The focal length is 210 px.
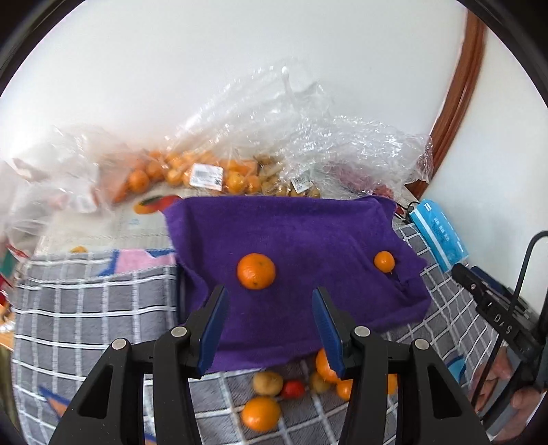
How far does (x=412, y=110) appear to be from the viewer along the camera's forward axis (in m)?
0.39

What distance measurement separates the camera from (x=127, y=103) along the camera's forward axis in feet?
0.85

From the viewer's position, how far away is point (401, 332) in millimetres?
229

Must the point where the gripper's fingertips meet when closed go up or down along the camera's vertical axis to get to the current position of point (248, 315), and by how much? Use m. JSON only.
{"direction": "down", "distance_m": 0.048}

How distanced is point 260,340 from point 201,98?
389mm

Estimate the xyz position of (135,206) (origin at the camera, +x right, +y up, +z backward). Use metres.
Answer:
(-0.211, 0.049, -0.281)

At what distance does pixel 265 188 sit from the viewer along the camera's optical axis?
341mm

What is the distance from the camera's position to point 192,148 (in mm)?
303

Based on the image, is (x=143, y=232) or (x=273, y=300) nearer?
(x=273, y=300)

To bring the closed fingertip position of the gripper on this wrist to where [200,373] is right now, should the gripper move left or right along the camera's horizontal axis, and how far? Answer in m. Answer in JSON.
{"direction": "left", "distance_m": 0.025}

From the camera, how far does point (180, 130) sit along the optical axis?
29.4cm

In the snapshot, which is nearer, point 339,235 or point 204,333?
point 204,333

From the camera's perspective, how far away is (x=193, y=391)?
0.15 meters

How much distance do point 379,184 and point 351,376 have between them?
1.424 ft

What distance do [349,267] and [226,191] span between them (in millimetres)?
220

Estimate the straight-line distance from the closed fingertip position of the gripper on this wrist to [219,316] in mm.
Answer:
45

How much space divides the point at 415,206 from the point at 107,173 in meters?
0.67

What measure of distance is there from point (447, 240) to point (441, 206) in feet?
0.99

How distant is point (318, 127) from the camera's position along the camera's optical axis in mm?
311

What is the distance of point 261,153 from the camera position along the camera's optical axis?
0.35 meters

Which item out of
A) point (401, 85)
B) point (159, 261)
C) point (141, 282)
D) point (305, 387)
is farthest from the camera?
point (401, 85)

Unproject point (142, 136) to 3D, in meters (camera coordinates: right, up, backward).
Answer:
(-0.246, 0.197, -0.318)

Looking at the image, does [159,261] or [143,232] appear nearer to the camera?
[159,261]

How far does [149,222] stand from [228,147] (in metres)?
0.17

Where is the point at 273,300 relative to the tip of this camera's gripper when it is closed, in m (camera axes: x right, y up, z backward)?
(0.004, -0.036, -0.100)

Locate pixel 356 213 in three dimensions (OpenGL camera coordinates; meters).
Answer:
(0.151, 0.044, -0.346)

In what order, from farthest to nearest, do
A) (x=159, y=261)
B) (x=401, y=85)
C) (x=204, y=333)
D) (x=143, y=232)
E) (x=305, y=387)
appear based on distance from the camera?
(x=401, y=85), (x=143, y=232), (x=159, y=261), (x=305, y=387), (x=204, y=333)
